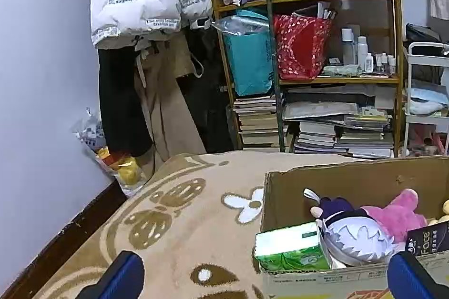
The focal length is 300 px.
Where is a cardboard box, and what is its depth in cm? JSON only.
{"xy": [375, 292], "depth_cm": 24.3}
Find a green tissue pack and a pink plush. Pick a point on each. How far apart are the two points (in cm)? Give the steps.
Green tissue pack: pixel (292, 247), depth ≈ 21.6 cm
Pink plush: pixel (394, 214), depth ≈ 31.4 cm
Gap in the image plane ≈ 12.9 cm
Depth gap = 31.4 - 21.6 = 9.8 cm
Total distance = sqrt(gap in the image plane^2 + depth gap^2) = sqrt(12.9^2 + 9.8^2) = 16.2 cm
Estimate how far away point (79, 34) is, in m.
0.983
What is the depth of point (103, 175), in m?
1.202
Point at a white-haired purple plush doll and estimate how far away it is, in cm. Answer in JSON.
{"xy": [354, 235], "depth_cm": 25.0}
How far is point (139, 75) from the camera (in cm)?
98.9
